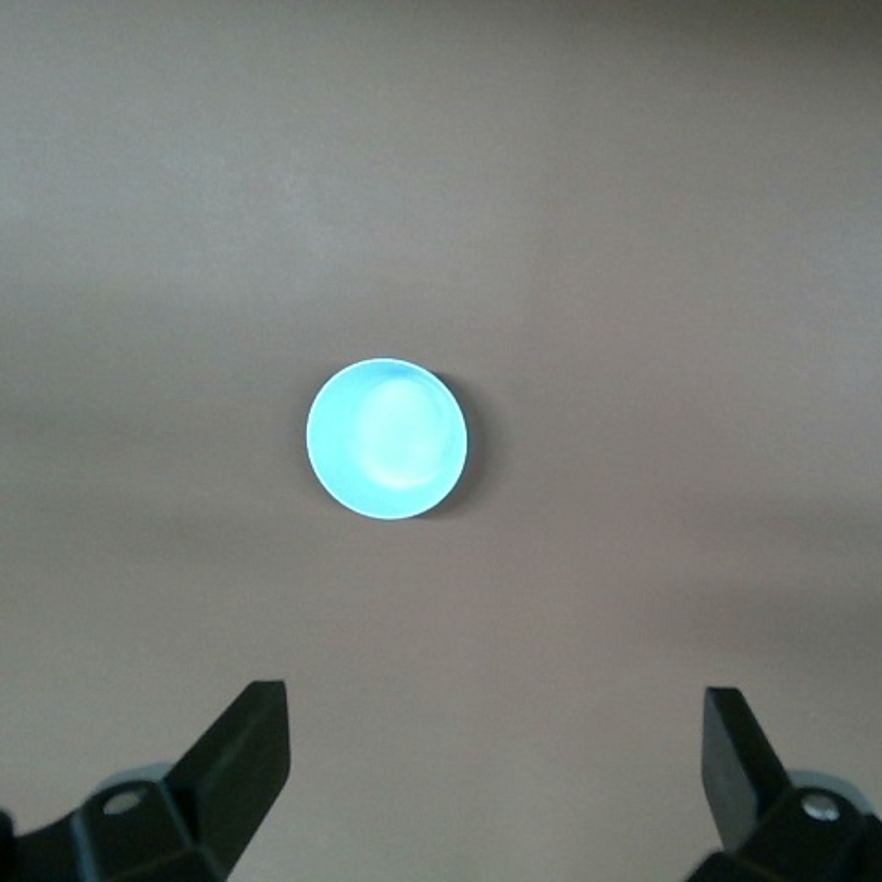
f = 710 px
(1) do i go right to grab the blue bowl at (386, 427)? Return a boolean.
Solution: false
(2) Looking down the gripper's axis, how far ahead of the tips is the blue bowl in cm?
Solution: 40.2
